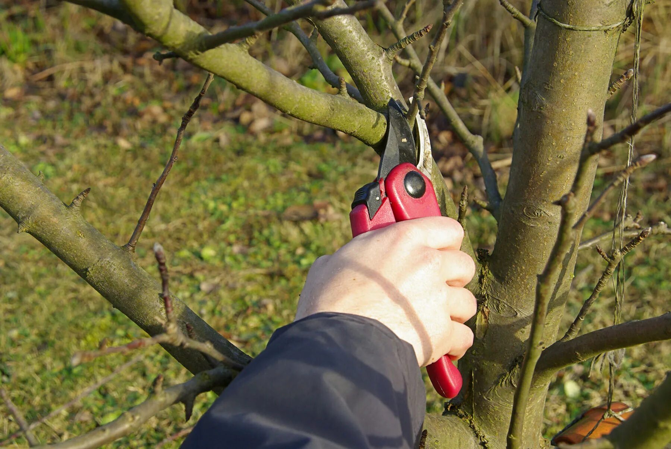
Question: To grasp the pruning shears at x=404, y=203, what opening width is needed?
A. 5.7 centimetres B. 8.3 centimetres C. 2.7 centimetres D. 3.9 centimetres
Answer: A

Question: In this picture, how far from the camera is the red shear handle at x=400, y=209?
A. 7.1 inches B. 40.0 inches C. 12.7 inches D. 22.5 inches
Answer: D

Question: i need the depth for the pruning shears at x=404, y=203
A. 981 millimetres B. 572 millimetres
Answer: B

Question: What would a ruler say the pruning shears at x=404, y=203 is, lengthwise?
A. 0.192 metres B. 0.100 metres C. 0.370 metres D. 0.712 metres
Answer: A

